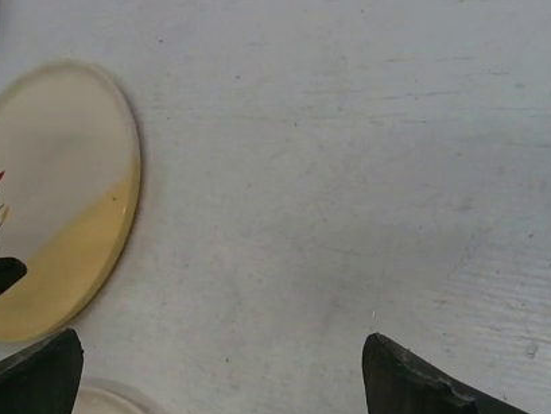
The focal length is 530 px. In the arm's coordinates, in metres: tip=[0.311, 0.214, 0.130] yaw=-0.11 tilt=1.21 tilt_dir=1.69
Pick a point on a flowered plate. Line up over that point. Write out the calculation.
Flowered plate: pixel (46, 181)
Where the gripper would land: (358, 378)
Gap right in the image: about -0.227 m
Gap up in the image: about 0.152 m
Image right, in the arm's axes = (cos(yaw), sin(yaw)) = (cos(-0.11), sin(-0.11)) = (0.994, -0.110)
Image up, in the arm's axes = (-sin(yaw), cos(yaw)) = (0.110, 0.994)
Move = gap right * image right + gap up * image up = -0.227 * (0.994, -0.110) + 0.152 * (0.110, 0.994) = (-0.209, 0.176) m
Goal = tip + move = (0.311, 0.214) + (-0.209, 0.176) = (0.102, 0.390) m
Distance to move = sqrt((-0.209)^2 + 0.176^2) = 0.273 m
Lined up to begin with (within 0.02 m)? 0.273 >= 0.02, so no
